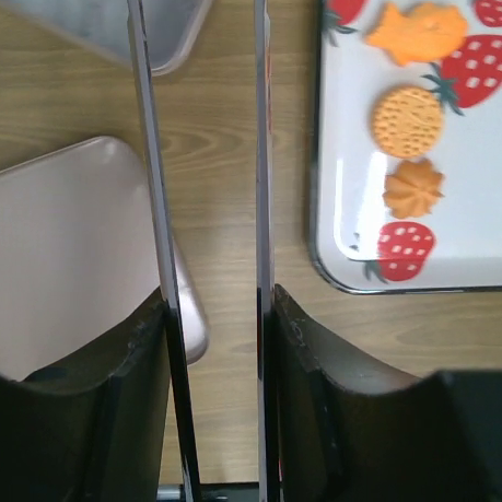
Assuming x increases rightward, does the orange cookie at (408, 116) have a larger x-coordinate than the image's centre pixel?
yes

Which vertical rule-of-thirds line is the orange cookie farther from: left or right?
left

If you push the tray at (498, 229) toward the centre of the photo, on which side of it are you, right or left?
right

